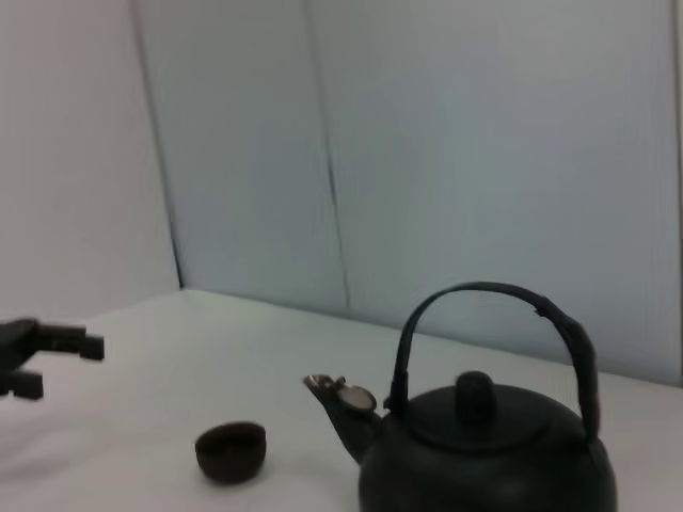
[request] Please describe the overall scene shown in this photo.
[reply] A dark teapot with an arched handle and a small dark cup rest on a white surface. Pale panels stand behind them, and dark gripper jaws extend into view from the left edge.
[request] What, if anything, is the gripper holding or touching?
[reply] Nothing; the gripper is empty.
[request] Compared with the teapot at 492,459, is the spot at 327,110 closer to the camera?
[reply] No.
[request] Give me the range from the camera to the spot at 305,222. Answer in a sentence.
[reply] The z-distance from the camera to the spot at 305,222 is 85.6 centimeters.
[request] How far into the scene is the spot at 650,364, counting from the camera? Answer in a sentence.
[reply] The estimated depth of the spot at 650,364 from the camera is 56.9 centimeters.
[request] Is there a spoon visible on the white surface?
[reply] No, there is no spoon visible on the white surface.
